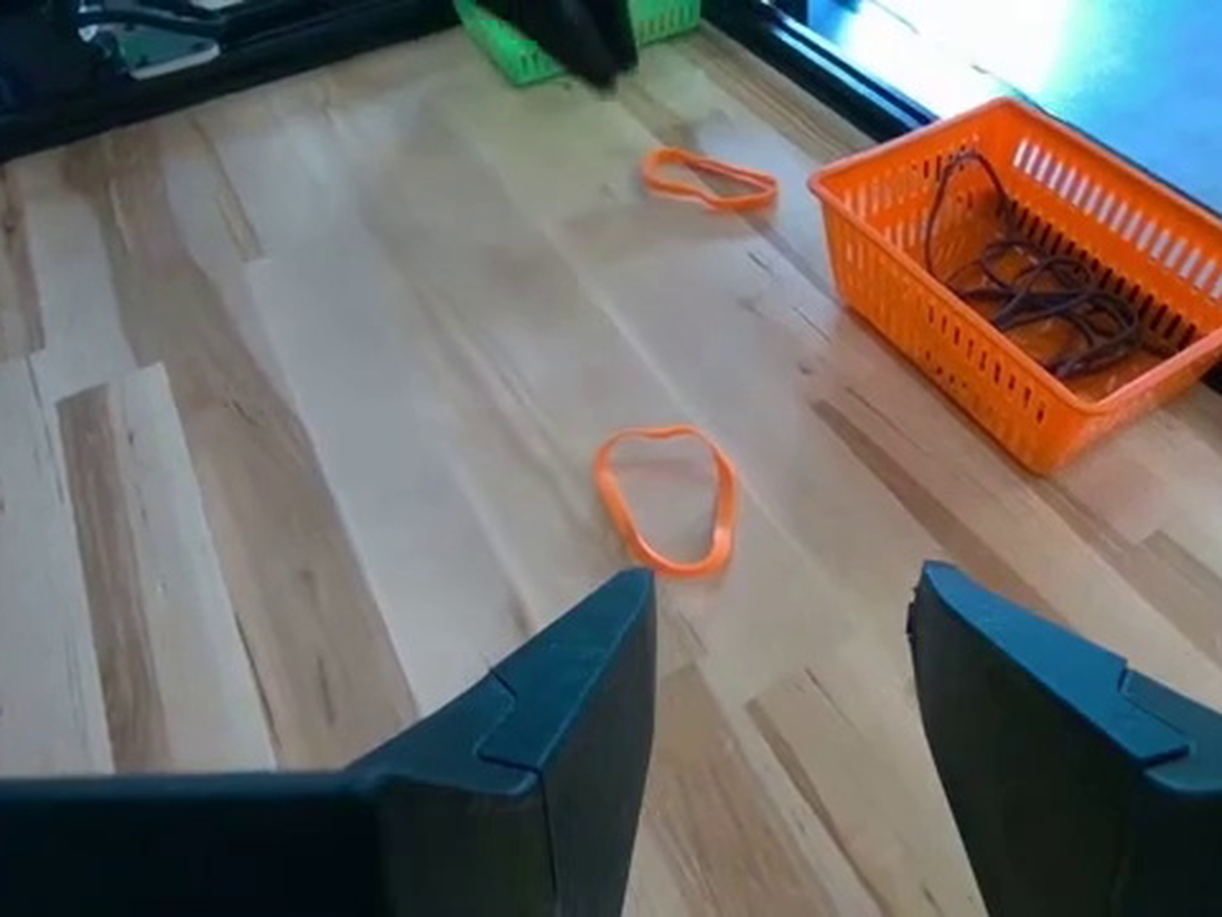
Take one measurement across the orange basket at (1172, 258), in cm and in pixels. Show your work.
Actual span ≈ 11.8 cm
Opposite edges: (929, 375), (1124, 163)
Span in the image = √((1124 - 929)² + (375 - 163)²) = 288 px
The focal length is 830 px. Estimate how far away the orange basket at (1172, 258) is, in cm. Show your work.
Depth = focal length · actual span / span in the image = 830 · 11.8 / 288 = 34.0 cm
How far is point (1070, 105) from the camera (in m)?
2.026
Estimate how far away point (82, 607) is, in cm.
28.8
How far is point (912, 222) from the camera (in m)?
0.366
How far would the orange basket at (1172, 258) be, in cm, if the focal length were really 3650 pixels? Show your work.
Depth = focal length · actual span / span in the image = 3650 · 11.8 / 288 = 149.5 cm
